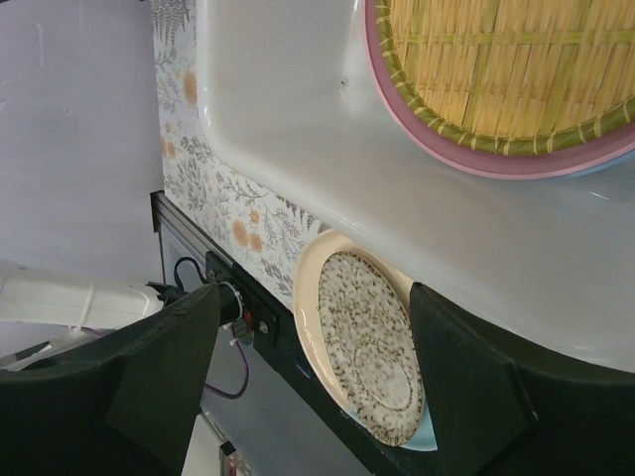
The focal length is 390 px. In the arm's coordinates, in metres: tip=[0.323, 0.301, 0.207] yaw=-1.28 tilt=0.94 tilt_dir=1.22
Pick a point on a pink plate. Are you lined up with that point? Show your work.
Pink plate: pixel (589, 156)
Spot straight below the gripper: (414, 248)
Error right in the picture ≈ 0.043 m
Error up in the picture ≈ 0.042 m
Picture right, in the arm's axes = (cos(yaw), sin(yaw)) = (cos(-1.28), sin(-1.28)) = (0.287, -0.958)
Picture up, in the arm's axes = (-sin(yaw), cos(yaw)) = (0.958, 0.287)
Move = error right × picture right + error up × picture up = 0.043 × (0.287, -0.958) + 0.042 × (0.958, 0.287) = (0.053, -0.029) m
Goal = tip + move = (0.323, 0.301) + (0.053, -0.029) = (0.376, 0.272) m
Distance to move = √(0.053² + (-0.029)²) = 0.060 m
Lined up (within 0.02 m)? 0.060 ≥ 0.02, so no
